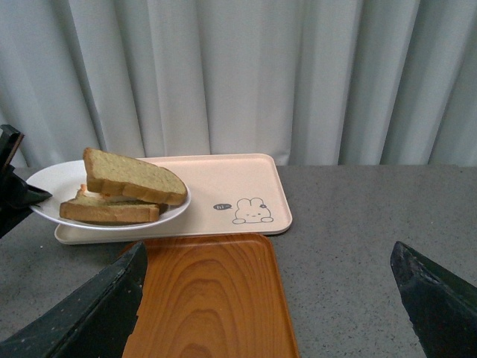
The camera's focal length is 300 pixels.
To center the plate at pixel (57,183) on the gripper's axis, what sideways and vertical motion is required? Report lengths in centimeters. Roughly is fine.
Left by 28 cm, then down by 15 cm
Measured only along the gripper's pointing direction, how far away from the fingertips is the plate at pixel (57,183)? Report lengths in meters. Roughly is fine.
0.30 m
